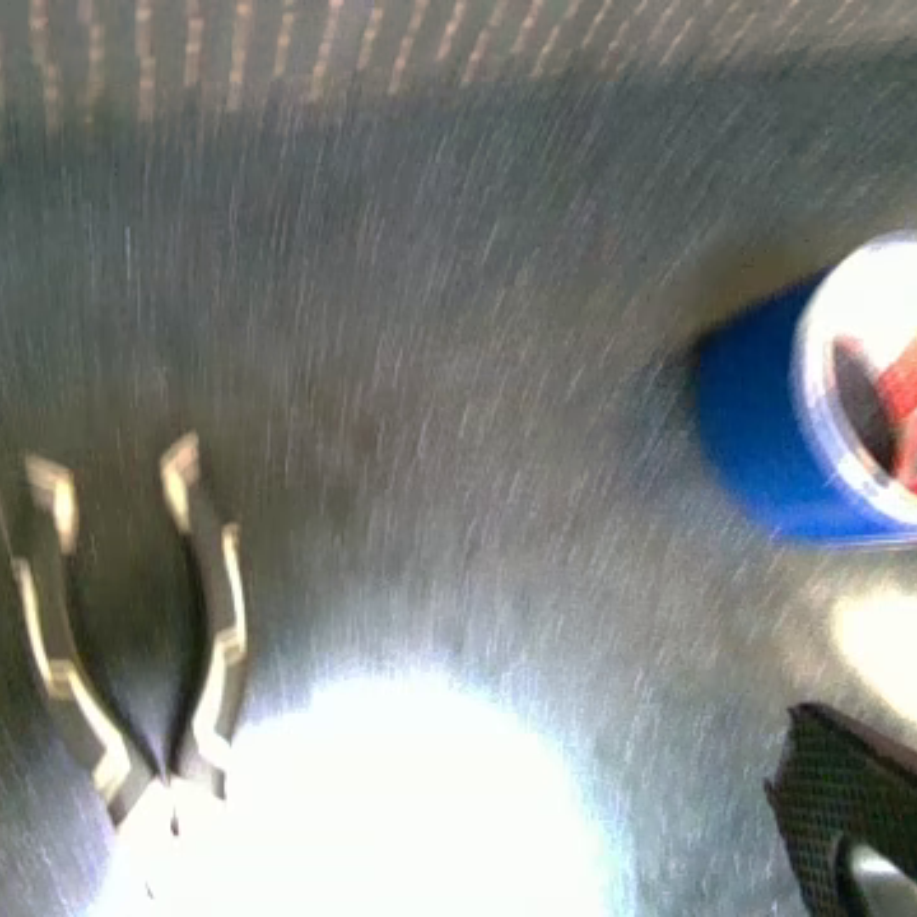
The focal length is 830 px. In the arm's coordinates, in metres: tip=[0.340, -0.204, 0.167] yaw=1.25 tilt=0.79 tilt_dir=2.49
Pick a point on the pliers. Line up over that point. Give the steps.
Pliers: at (215, 627)
Where the gripper would land: (222, 715)
Gap right in the image: about -0.004 m
Gap up in the image: about 0.024 m
Image right, in the arm's axes = (cos(yaw), sin(yaw)) = (cos(1.25), sin(1.25)) = (0.315, 0.949)
Image up, in the arm's axes = (-sin(yaw), cos(yaw)) = (-0.949, 0.315)
Move = gap right * image right + gap up * image up = -0.004 * (0.315, 0.949) + 0.024 * (-0.949, 0.315) = (-0.024, 0.004) m
New position = tip + move = (0.340, -0.204) + (-0.024, 0.004) = (0.316, -0.200) m
Length of the move = sqrt((-0.024)^2 + 0.004^2) = 0.024 m
Lined up already (within 0.02 m)? 0.024 >= 0.02, so no
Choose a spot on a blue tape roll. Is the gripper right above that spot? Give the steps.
Blue tape roll: at (872, 383)
Where the gripper would land: (222, 715)
Gap right in the image: about 0.248 m
Gap up in the image: about 0.133 m
Image right, in the arm's axes = (cos(yaw), sin(yaw)) = (cos(1.25), sin(1.25)) = (0.315, 0.949)
Image up, in the arm's axes = (-sin(yaw), cos(yaw)) = (-0.949, 0.315)
Move = gap right * image right + gap up * image up = 0.248 * (0.315, 0.949) + 0.133 * (-0.949, 0.315) = (-0.048, 0.277) m
New position = tip + move = (0.340, -0.204) + (-0.048, 0.277) = (0.292, 0.073) m
Length of the move = sqrt((-0.048)^2 + 0.277^2) = 0.281 m
Lined up (within 0.02 m)? 0.281 >= 0.02, so no
